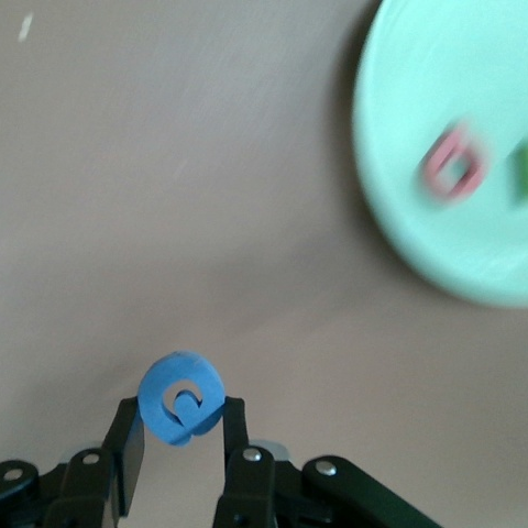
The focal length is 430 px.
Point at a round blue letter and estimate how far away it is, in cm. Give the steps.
Position in the image: (183, 398)
Edges: (149, 429), (212, 366)
Span in the image = sqrt((212 - 149)**2 + (429 - 366)**2) = 89 px
True span ~ 3.1 cm
Depth = focal length * true span / span in the image = 430 * 3.1 / 89 = 15.0 cm
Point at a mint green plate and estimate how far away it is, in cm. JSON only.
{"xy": [405, 220], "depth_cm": 21.3}
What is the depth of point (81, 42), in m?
0.204
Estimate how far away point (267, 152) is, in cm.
22.0
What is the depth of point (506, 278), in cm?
22.7
